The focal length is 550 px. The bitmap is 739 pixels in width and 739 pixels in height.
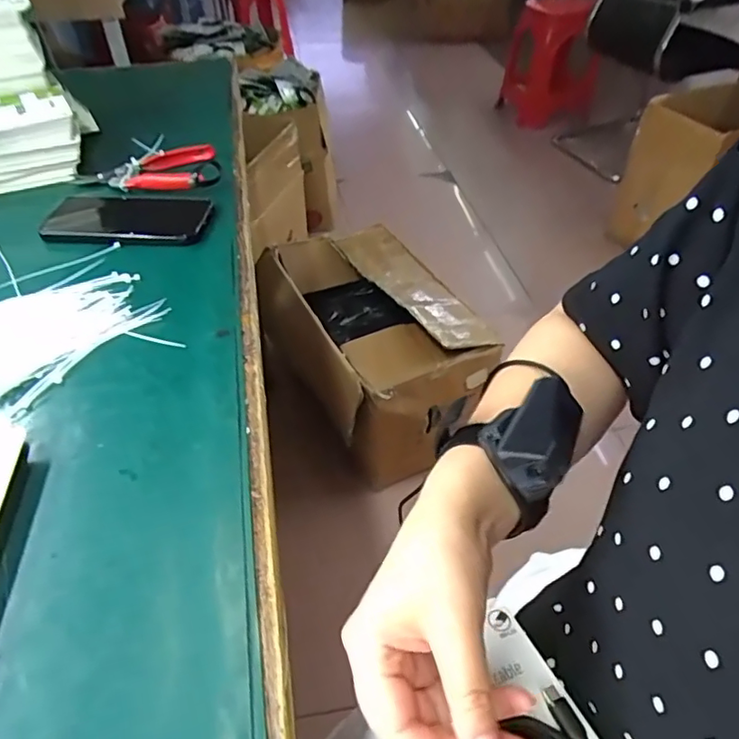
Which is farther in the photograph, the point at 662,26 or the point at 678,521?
the point at 662,26

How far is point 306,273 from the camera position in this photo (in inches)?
57.45

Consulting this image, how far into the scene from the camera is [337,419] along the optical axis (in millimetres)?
1221

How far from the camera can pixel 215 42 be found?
193.3cm

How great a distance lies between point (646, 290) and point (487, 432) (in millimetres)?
122

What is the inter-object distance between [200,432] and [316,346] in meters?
0.872

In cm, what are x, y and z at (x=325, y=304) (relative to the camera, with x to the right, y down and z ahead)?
(-11.4, -16.4, 141.9)

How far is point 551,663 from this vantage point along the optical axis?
0.324 meters

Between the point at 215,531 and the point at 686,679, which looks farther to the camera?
the point at 215,531

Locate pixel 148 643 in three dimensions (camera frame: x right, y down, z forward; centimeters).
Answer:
(-10.8, 13.4, 26.6)

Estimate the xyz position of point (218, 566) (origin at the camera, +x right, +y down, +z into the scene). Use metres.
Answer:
(-0.081, 0.106, 0.294)

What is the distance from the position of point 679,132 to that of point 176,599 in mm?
1908

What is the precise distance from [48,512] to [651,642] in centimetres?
32.5

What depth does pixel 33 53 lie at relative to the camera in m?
0.616

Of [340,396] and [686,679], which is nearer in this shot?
[686,679]

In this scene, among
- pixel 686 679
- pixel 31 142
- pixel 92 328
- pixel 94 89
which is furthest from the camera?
pixel 94 89

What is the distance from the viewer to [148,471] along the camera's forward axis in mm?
343

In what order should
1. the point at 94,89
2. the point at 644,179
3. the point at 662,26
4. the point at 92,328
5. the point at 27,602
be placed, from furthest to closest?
the point at 662,26 → the point at 644,179 → the point at 94,89 → the point at 92,328 → the point at 27,602

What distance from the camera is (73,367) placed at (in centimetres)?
40.6

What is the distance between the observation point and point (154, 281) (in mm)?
480

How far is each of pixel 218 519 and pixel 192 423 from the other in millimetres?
78

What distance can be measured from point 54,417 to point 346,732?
1.139ft

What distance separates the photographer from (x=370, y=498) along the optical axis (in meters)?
1.194
